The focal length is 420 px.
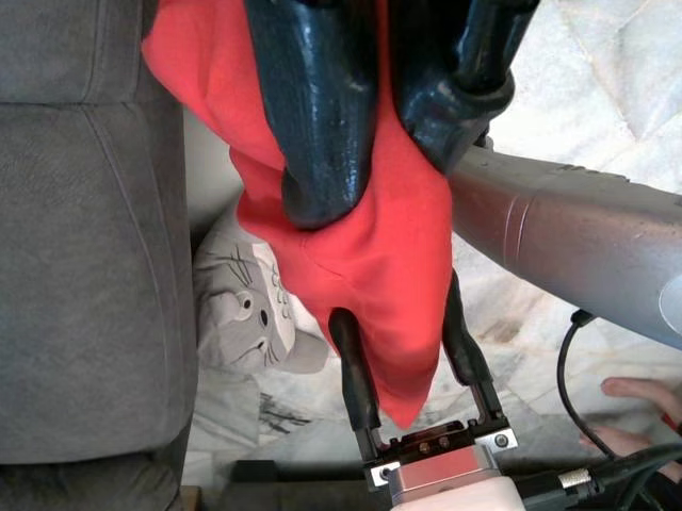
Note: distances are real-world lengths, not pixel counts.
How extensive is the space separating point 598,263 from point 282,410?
44.38 inches

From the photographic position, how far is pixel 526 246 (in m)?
0.311

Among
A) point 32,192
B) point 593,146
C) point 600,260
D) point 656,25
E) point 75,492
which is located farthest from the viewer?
point 593,146

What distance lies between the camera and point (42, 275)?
409 mm

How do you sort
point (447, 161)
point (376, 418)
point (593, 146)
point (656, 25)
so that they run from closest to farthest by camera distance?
point (447, 161) → point (376, 418) → point (656, 25) → point (593, 146)

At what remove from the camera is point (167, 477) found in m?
0.601

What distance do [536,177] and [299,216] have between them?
0.300m

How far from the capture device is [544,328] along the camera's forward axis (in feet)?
3.907

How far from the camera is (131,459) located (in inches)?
23.40

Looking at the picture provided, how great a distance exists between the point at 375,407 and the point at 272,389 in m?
1.062

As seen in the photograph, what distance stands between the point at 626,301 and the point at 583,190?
0.080 m

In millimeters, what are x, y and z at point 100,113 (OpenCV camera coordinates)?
(-222, -127, 380)

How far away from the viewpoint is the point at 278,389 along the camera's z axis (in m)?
1.185

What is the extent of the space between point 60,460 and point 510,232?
2.095ft

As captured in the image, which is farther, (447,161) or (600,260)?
(600,260)

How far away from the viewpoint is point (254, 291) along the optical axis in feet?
2.778

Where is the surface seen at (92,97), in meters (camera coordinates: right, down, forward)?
(-0.224, -0.138, 0.370)

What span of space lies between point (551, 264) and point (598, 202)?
5.1 cm

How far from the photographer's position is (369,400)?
18.8 centimetres

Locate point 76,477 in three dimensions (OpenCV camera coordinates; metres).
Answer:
(-0.362, 0.302, 0.563)

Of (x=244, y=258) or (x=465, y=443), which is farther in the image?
(x=244, y=258)

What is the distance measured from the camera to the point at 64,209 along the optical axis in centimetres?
39.1
